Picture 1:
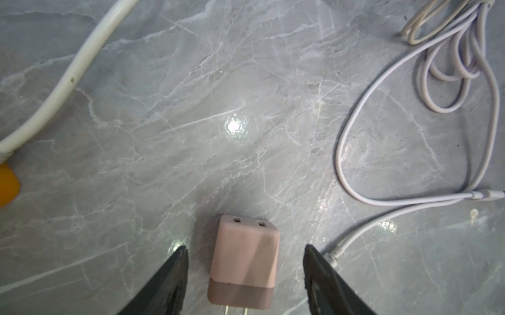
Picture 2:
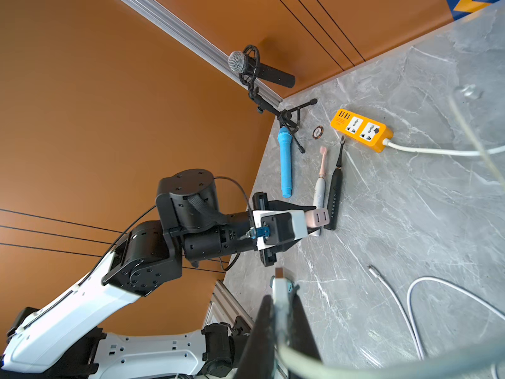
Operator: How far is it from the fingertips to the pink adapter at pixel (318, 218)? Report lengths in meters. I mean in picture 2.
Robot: approx. 0.257 m
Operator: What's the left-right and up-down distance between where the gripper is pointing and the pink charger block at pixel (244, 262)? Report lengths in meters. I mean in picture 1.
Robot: left 0.002 m and down 0.016 m
